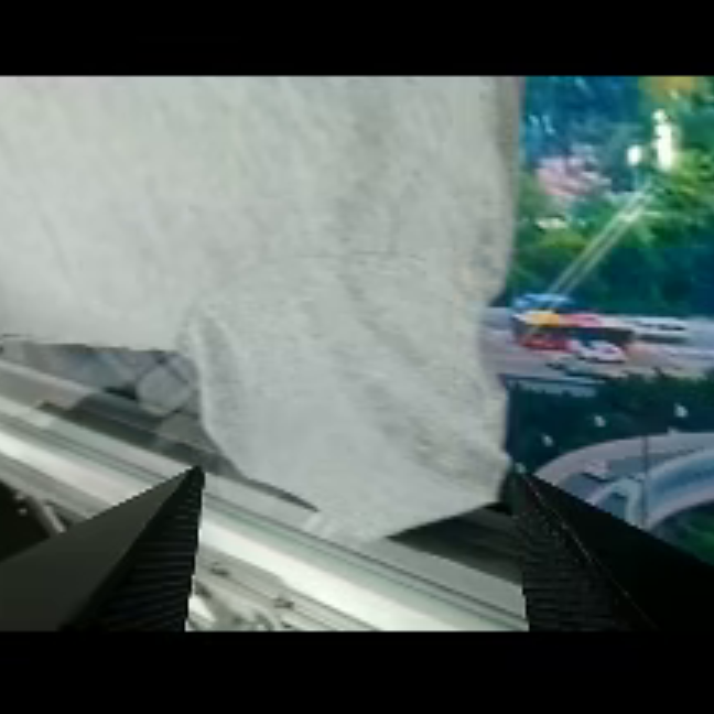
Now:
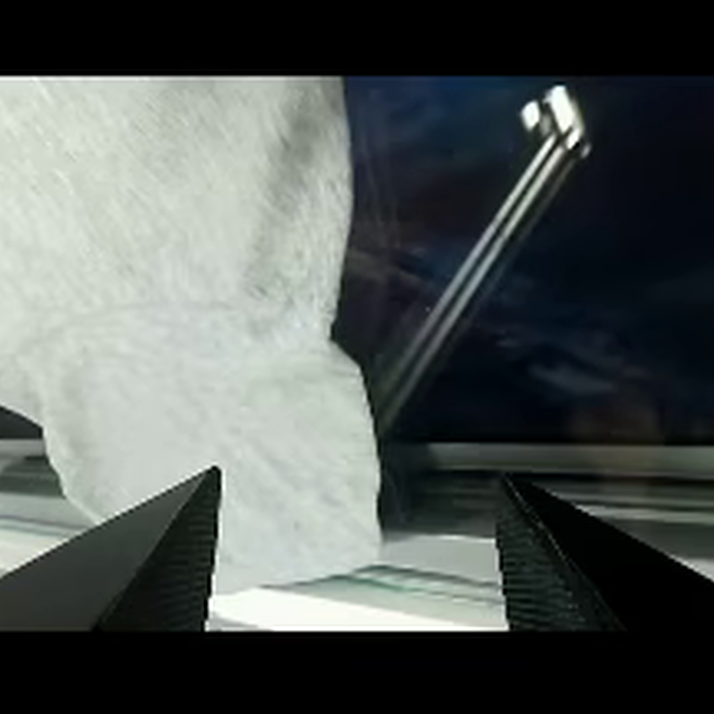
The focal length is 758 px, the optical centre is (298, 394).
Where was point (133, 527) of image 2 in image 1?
on the gripper
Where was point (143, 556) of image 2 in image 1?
on the gripper
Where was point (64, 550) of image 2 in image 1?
on the gripper
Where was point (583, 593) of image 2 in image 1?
on the gripper
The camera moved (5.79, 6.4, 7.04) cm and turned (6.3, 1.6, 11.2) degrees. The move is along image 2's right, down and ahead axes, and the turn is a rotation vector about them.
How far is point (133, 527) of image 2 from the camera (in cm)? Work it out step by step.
In image 1: it moves with the camera, so can't triangulate
Estimated depth ~ 14.1 cm
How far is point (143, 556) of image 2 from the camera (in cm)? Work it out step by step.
In image 1: it moves with the camera, so can't triangulate
Estimated depth ~ 13.6 cm
